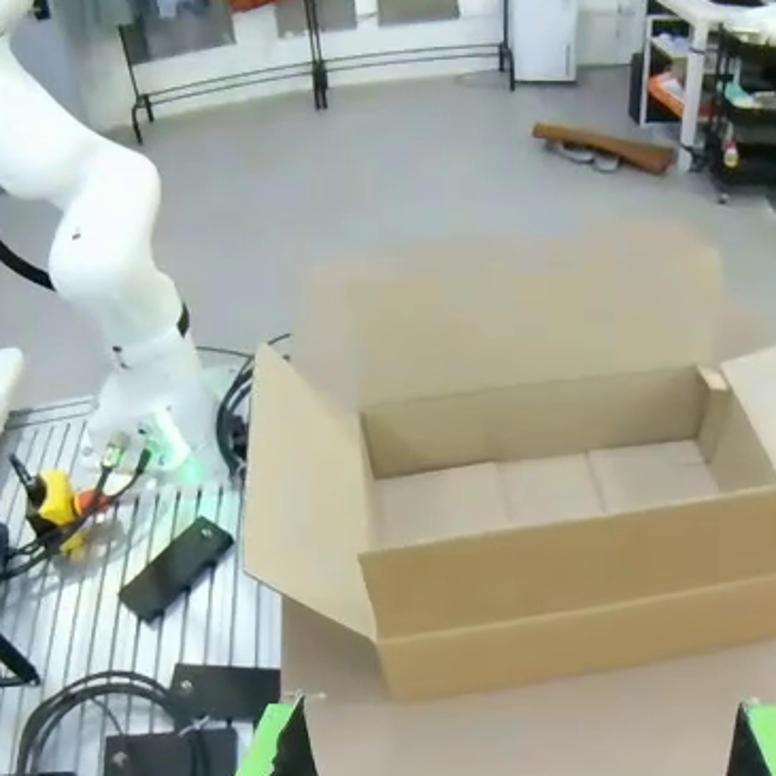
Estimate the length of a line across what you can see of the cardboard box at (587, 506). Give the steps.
Real span: about 35.3 cm
Edge pixels: (545, 248), (613, 666)
Apparent span = sqrt((613 - 545)^2 + (666 - 248)^2) = 423 px
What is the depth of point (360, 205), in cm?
283.7
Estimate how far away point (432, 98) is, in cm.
357.6
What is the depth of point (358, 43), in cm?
359.5
